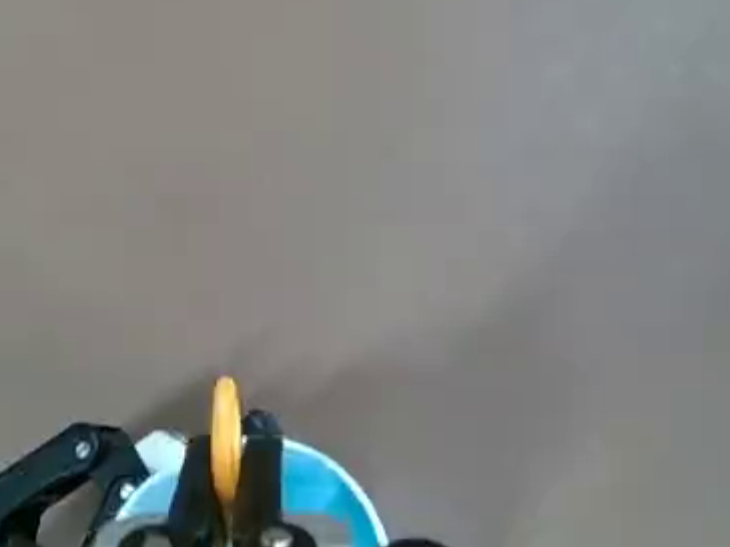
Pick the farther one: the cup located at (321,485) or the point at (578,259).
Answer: the point at (578,259)
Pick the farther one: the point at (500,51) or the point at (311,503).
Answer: the point at (500,51)
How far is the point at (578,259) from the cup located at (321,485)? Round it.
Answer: 13 cm
